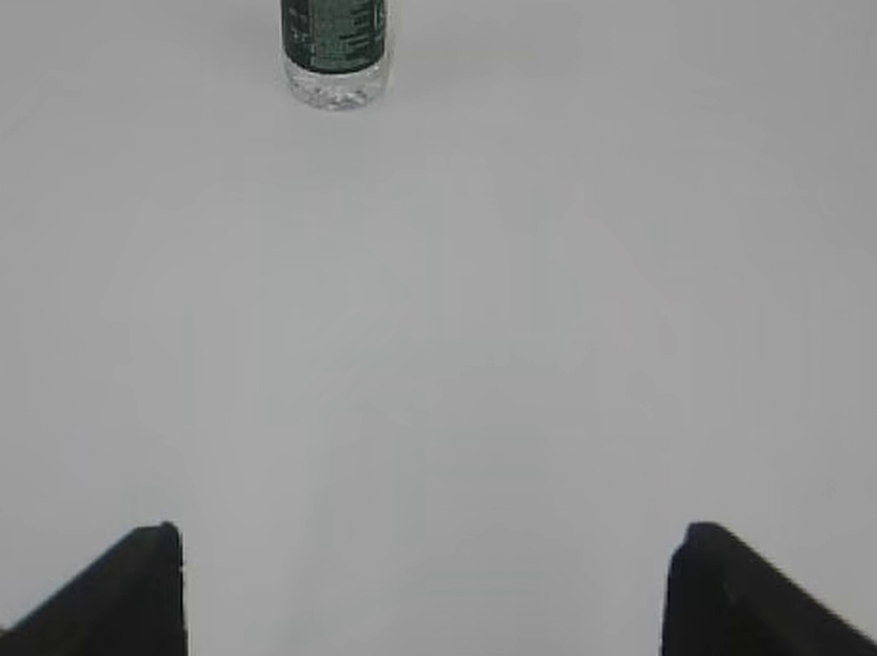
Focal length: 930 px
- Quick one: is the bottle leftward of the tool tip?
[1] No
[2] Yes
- [2]
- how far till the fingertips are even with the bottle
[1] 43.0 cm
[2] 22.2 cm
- [1]
